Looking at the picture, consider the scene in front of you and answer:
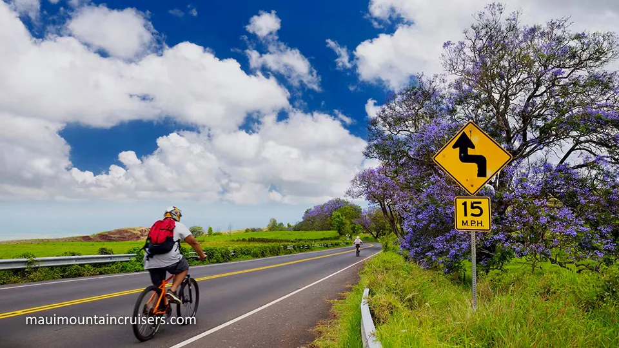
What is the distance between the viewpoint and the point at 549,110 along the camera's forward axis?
13688 mm

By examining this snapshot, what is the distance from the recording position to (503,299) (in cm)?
546

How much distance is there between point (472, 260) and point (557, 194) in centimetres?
668

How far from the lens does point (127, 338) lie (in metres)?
6.35

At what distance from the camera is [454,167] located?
7340 millimetres

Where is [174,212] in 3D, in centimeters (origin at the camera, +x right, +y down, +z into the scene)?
(-228, 65, 668)

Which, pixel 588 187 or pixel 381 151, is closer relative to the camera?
pixel 588 187

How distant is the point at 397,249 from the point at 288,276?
40.5ft

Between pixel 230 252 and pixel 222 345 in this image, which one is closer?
pixel 222 345

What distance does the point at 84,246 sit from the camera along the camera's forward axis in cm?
3978

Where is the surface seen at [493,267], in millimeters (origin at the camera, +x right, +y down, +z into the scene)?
(5353, 2728, 11516)

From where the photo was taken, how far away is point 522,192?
11.1m

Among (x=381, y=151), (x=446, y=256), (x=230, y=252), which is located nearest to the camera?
(x=446, y=256)

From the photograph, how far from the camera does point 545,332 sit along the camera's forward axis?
439 centimetres

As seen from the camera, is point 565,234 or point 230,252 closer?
point 565,234

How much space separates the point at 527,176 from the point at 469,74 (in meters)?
5.50

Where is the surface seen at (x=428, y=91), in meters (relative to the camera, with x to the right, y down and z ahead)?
(6.23, -4.34, 20.73)

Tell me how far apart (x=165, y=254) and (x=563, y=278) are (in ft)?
26.7

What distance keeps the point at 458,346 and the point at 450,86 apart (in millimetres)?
15306

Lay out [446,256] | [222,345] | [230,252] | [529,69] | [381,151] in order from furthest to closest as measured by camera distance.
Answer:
[230,252]
[381,151]
[529,69]
[446,256]
[222,345]

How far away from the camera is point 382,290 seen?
7422 millimetres

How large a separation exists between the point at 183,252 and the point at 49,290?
1086cm

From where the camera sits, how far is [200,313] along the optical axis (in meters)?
8.53
